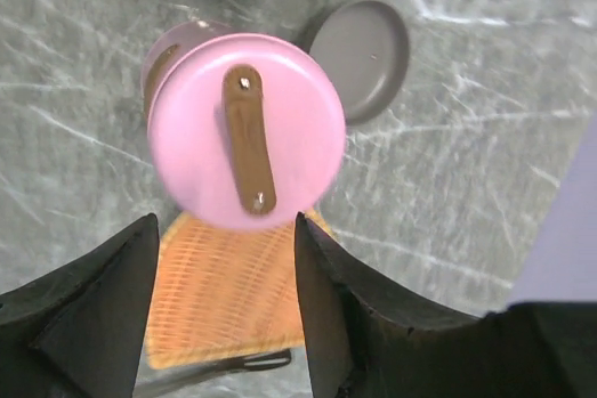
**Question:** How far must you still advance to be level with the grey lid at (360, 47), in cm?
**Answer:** Still 26.6 cm.

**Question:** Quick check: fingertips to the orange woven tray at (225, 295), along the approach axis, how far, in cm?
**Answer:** Around 11.9 cm to go.

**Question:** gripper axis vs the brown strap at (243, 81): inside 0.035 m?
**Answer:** yep

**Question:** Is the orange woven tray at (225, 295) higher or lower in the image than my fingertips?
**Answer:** In the image, the orange woven tray at (225, 295) appears lower than the fingertips.

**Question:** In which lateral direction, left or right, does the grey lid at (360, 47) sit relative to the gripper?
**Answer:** Hmm, right.

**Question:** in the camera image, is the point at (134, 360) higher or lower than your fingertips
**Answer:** In the camera image, the point at (134, 360) appears lower than the fingertips.

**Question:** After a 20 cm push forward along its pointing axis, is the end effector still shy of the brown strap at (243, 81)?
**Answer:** nope

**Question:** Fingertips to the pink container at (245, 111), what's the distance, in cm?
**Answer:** The pink container at (245, 111) is 8.8 cm away.

